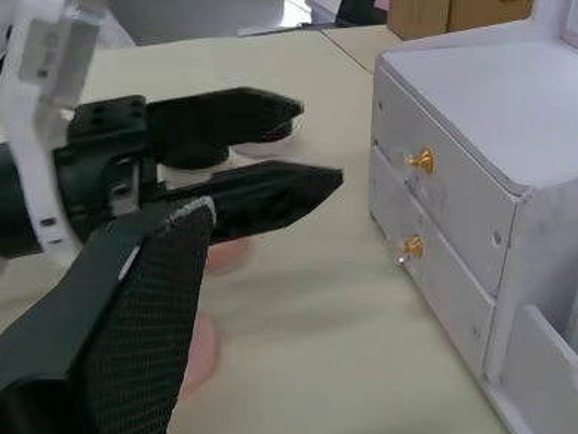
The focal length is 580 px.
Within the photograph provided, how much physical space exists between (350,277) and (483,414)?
0.363 feet

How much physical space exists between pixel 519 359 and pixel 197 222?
20.3cm

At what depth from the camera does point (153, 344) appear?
78 mm

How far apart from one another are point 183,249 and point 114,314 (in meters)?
0.021

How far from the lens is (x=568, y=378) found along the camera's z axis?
218 mm

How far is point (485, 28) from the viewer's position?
13.50 inches

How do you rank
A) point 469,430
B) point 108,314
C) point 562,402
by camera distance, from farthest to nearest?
point 469,430, point 562,402, point 108,314

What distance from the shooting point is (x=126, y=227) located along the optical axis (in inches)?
3.17

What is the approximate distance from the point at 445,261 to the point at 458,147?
0.205 ft

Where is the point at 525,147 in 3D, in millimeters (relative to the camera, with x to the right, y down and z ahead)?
(102, -30, 240)

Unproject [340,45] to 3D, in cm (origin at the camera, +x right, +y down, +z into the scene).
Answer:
(6.3, -21.1, 69.5)

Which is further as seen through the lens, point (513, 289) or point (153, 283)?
point (513, 289)

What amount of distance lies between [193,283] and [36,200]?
0.506 ft

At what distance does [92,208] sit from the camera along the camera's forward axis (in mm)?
232

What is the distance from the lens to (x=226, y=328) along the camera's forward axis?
325 millimetres

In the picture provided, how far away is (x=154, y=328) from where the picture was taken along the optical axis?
79 mm

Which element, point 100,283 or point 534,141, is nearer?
point 100,283

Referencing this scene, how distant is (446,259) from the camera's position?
0.947 feet

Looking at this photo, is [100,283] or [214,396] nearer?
[100,283]

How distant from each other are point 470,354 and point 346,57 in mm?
464

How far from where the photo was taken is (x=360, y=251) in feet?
1.221

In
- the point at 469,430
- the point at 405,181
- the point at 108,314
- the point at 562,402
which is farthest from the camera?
the point at 405,181

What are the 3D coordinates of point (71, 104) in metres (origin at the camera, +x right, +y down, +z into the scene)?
(-0.082, -0.043, 0.227)
